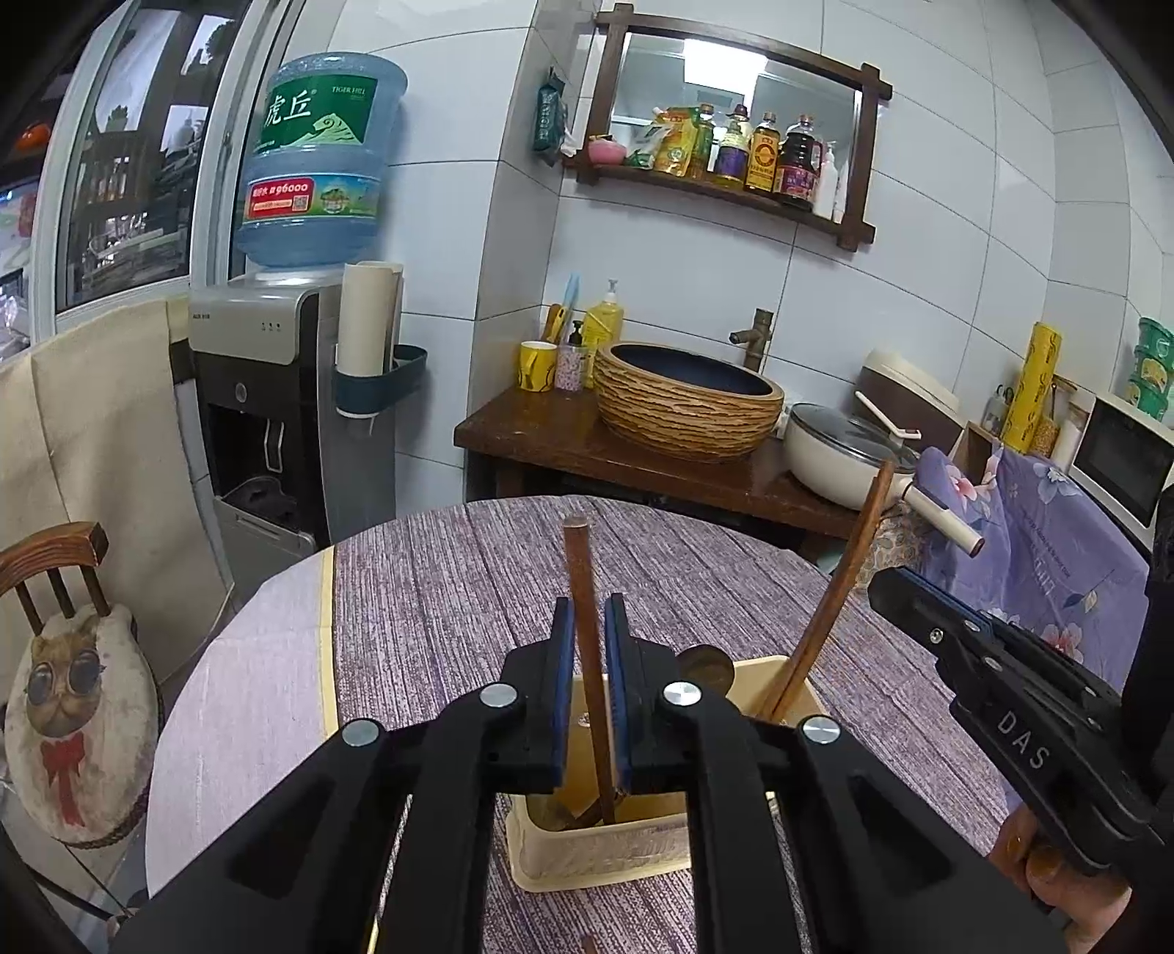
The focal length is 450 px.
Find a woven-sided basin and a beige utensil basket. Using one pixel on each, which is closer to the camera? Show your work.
Woven-sided basin: pixel (679, 402), depth ≈ 71.4 cm
Beige utensil basket: pixel (646, 842), depth ≈ 14.1 cm
Comparison: 14.1 < 71.4
Answer: beige utensil basket
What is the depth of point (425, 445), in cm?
87.3
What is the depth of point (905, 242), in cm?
81.5
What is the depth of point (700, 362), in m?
0.987
